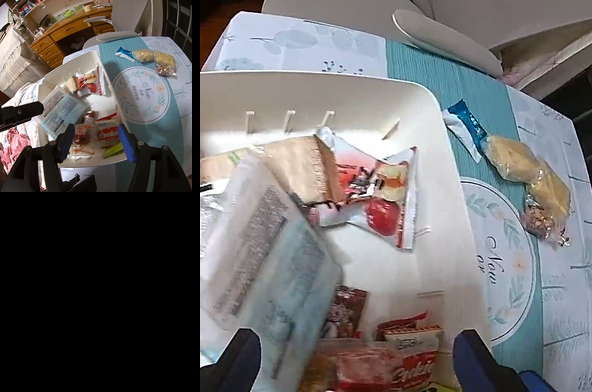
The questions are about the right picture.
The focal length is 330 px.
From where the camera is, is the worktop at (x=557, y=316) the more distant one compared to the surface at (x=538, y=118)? no
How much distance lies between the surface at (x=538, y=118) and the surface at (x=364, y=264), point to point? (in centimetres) 46.3 centimetres
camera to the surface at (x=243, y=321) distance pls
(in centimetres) 15.9 centimetres
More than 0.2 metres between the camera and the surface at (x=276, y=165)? yes
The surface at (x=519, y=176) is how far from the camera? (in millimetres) 434 millimetres
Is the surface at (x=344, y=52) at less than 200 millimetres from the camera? no
